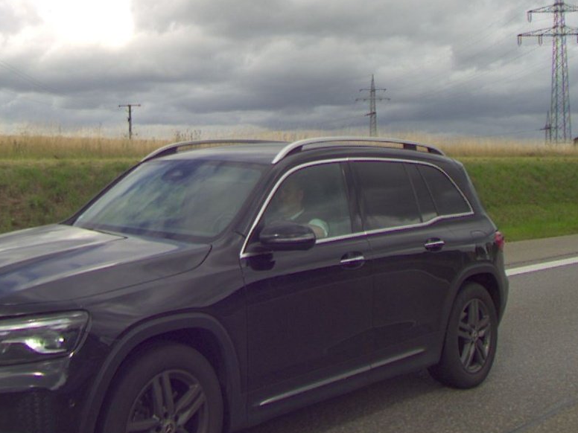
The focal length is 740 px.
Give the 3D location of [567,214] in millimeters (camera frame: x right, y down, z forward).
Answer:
(8114, -138, 23980)

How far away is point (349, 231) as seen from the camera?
13.8 feet

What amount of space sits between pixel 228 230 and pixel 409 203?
4.88 feet

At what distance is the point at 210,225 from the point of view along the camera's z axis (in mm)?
5676

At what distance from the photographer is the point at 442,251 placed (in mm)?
5053

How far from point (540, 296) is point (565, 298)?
0.26m

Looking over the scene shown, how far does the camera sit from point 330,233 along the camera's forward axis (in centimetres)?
414

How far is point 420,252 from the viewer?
502 centimetres

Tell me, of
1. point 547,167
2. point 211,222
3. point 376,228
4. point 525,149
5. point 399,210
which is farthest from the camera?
point 525,149

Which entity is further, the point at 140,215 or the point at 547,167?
the point at 547,167

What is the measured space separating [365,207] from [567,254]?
9.58 metres

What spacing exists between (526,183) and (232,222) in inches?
851

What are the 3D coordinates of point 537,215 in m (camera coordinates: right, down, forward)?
(6.95, -0.09, 22.94)

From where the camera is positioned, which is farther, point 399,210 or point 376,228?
point 399,210

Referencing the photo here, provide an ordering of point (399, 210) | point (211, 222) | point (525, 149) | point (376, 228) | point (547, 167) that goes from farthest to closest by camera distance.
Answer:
point (525, 149)
point (547, 167)
point (211, 222)
point (399, 210)
point (376, 228)

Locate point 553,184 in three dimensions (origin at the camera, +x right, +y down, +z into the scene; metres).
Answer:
(8.80, -1.14, 27.29)

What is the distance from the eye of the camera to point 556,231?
19090mm

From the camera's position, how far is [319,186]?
4.31m

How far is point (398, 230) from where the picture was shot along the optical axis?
15.7ft

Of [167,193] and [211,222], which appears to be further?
[211,222]

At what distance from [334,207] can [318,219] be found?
0.35 feet

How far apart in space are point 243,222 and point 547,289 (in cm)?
513

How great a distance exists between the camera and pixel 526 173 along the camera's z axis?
87.4 feet
